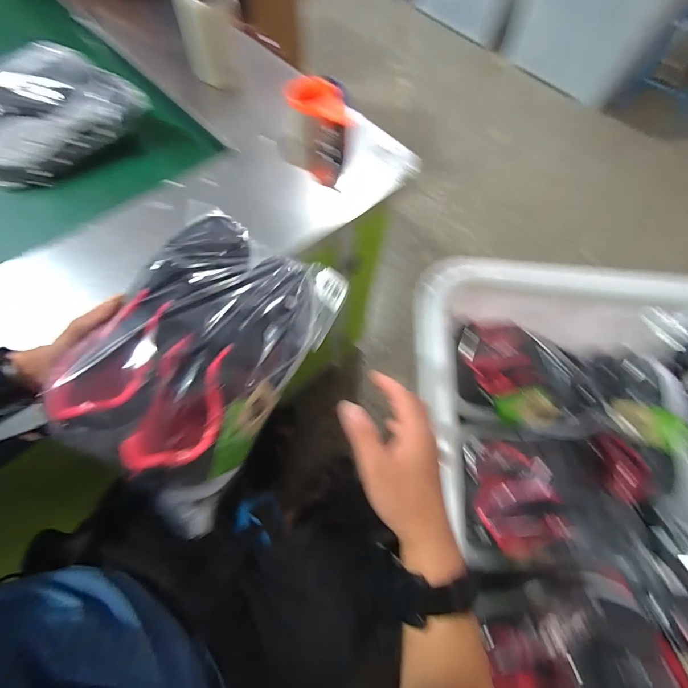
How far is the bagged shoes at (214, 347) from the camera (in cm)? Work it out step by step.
Edge pixels: (245, 228), (90, 456)
Actual span: about 26.9 cm
Span in the image = sqrt((245 - 90)^2 + (456 - 228)^2) = 276 px
Focal length: about 360 px
Distance = focal length * actual span / span in the image = 360 * 26.9 / 276 = 35.1 cm
